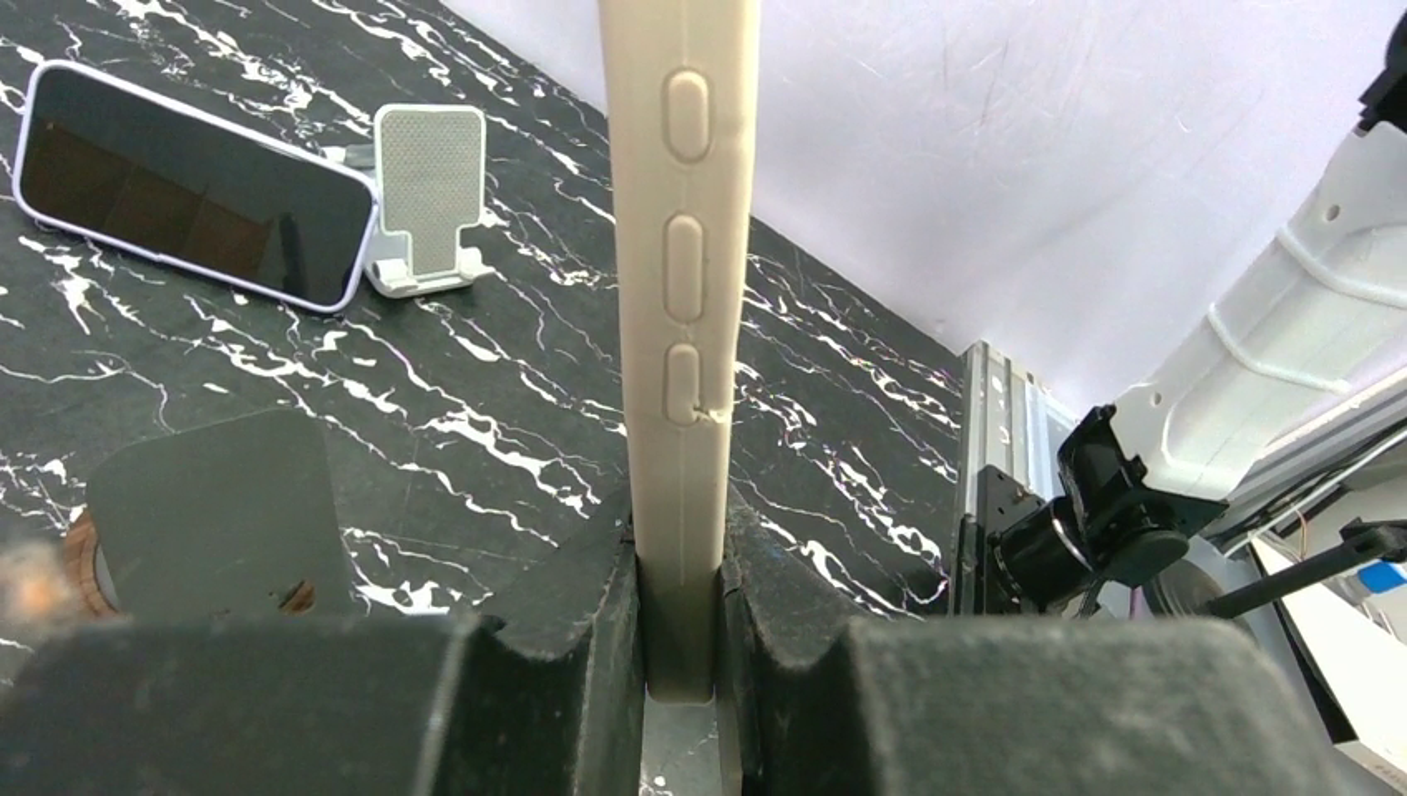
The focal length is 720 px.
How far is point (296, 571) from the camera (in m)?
0.261
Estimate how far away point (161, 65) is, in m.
0.444
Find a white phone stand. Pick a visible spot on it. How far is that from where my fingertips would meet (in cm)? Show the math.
Where the fingertips would meet: pixel (679, 490), depth ≈ 14.9 cm
White phone stand: pixel (422, 161), depth ≈ 38.5 cm
Forward = object depth - fingertip depth = 38.5 - 14.9 = 23.6 cm
Right of the fingertips ≈ -14.2 cm
Down from the fingertips ≈ -14.9 cm
Straight-line distance = √(forward² + right² + down²) = √(23.6² + (-14.2)² + (-14.9)²) = 31.3 cm
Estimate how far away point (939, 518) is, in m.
0.529
